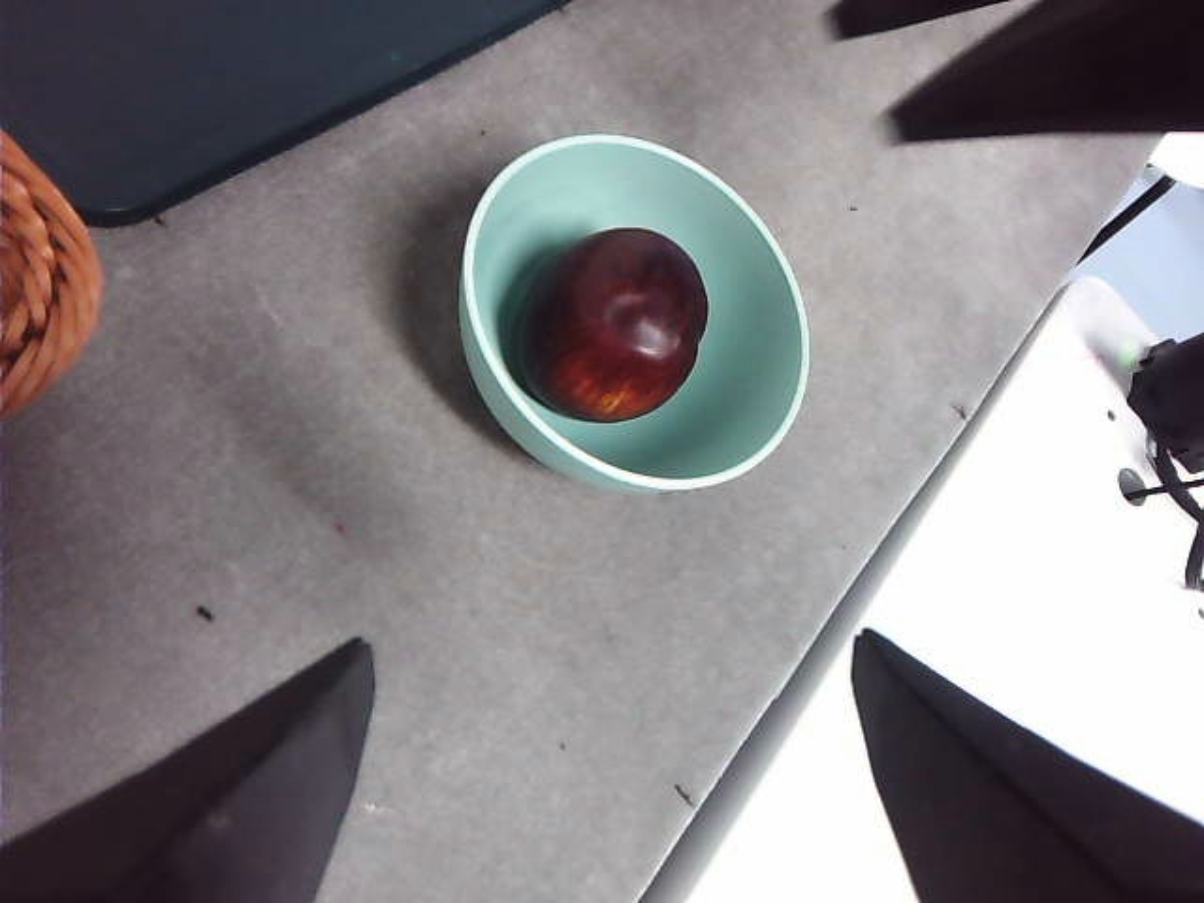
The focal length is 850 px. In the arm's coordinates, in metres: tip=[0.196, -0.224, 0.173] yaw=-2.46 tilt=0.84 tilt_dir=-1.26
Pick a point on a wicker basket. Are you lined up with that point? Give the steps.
Wicker basket: pixel (51, 281)
Where the gripper would land if lowered straight down: (425, 742)
Error right in the image ≈ -0.104 m
Error up in the image ≈ 0.088 m
Image right, in the arm's axes = (cos(yaw), sin(yaw)) = (cos(-2.46), sin(-2.46)) = (-0.777, -0.630)
Image up, in the arm's axes = (-sin(yaw), cos(yaw)) = (0.630, -0.777)
Move = error right · image right + error up · image up = -0.104 · (-0.777, -0.630) + 0.088 · (0.630, -0.777) = (0.136, -0.003) m
Goal = tip + move = (0.196, -0.224) + (0.136, -0.003) = (0.332, -0.227) m
Length of the move = √(0.136² + (-0.003)²) = 0.136 m
Lined up (within 0.02 m)? 0.136 ≥ 0.02, so no
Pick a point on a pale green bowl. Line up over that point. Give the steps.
Pale green bowl: pixel (578, 187)
Where the gripper would land if lowered straight down: (425, 742)
Error right in the image ≈ 0.029 m
Error up in the image ≈ 0.180 m
Image right, in the arm's axes = (cos(yaw), sin(yaw)) = (cos(-2.46), sin(-2.46)) = (-0.777, -0.630)
Image up, in the arm's axes = (-sin(yaw), cos(yaw)) = (0.630, -0.777)
Move = error right · image right + error up · image up = 0.029 · (-0.777, -0.630) + 0.180 · (0.630, -0.777) = (0.091, -0.158) m
Goal = tip + move = (0.196, -0.224) + (0.091, -0.158) = (0.287, -0.382) m
Length of the move = √(0.091² + (-0.158)²) = 0.182 m
Lined up before moving (within 0.02 m)? 0.182 ≥ 0.02, so no
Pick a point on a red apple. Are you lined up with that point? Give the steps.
Red apple: pixel (612, 328)
Where the gripper would land if lowered straight down: (425, 742)
Error right in the image ≈ 0.037 m
Error up in the image ≈ 0.118 m
Image right, in the arm's axes = (cos(yaw), sin(yaw)) = (cos(-2.46), sin(-2.46)) = (-0.777, -0.630)
Image up, in the arm's axes = (-sin(yaw), cos(yaw)) = (0.630, -0.777)
Move = error right · image right + error up · image up = 0.037 · (-0.777, -0.630) + 0.118 · (0.630, -0.777) = (0.046, -0.115) m
Goal = tip + move = (0.196, -0.224) + (0.046, -0.115) = (0.242, -0.339) m
Length of the move = √(0.046² + (-0.115)²) = 0.124 m
Lined up (within 0.02 m)? 0.124 ≥ 0.02, so no
